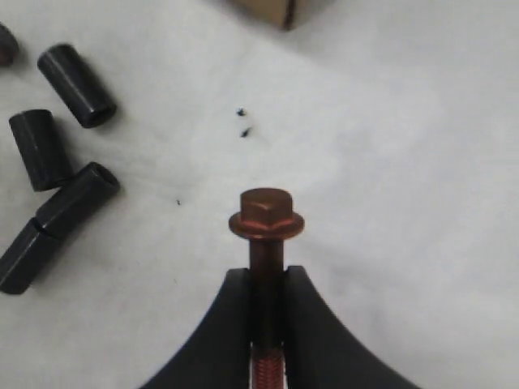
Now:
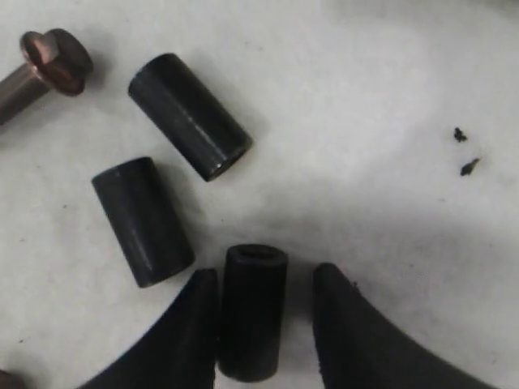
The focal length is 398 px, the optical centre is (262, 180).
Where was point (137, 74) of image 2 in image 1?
moved
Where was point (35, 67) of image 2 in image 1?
out of view
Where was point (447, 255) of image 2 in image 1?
hidden
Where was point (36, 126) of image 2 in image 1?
out of view
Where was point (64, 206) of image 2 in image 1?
out of view
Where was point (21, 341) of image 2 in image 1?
out of view
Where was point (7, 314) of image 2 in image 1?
out of view
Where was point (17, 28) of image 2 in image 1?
out of view
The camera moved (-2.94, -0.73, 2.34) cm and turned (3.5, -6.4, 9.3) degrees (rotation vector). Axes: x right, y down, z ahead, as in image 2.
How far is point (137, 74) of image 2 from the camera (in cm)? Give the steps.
In image 1: it moved, so can't triangulate
Estimated depth ≈ 10.7 cm
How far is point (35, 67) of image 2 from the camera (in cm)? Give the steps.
In image 1: out of view, so can't triangulate
Estimated depth ≈ 10.5 cm
